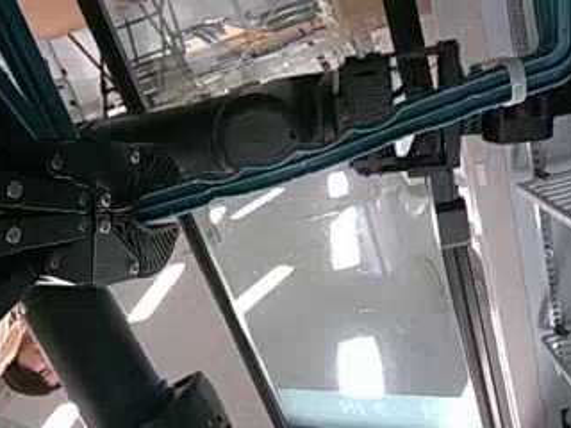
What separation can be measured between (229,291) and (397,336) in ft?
1.178

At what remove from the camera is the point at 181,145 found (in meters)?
0.335

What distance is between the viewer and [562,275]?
23.31 inches

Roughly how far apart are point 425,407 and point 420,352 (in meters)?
0.151

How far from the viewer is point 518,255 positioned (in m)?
0.593

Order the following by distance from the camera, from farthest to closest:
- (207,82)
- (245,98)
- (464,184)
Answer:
(207,82), (464,184), (245,98)

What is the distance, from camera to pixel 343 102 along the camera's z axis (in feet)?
1.032

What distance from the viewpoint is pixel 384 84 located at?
0.996 ft

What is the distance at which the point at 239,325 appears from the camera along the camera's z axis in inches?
34.14

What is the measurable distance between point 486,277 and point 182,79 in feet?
2.043

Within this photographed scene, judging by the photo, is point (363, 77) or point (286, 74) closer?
point (363, 77)

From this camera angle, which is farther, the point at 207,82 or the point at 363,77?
the point at 207,82

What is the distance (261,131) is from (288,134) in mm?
21

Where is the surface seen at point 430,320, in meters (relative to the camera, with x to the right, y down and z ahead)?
(0.281, 0.205, 0.732)

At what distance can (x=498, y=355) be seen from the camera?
66.9cm

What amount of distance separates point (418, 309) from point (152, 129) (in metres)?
0.592

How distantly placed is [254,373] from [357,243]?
1.429 feet

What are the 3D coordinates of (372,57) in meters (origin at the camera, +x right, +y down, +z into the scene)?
(0.069, -0.125, 0.305)

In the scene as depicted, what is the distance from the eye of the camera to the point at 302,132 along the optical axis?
311mm

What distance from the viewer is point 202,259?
0.824m

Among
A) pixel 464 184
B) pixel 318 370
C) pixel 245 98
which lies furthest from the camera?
pixel 318 370

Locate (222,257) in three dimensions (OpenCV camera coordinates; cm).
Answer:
(-12.9, 9.0, 80.3)

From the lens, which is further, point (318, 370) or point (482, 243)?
point (318, 370)
